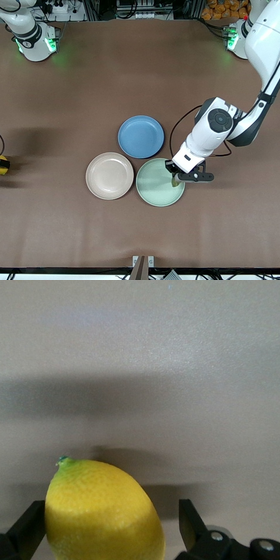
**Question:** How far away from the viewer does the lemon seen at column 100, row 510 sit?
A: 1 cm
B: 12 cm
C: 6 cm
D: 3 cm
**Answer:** B

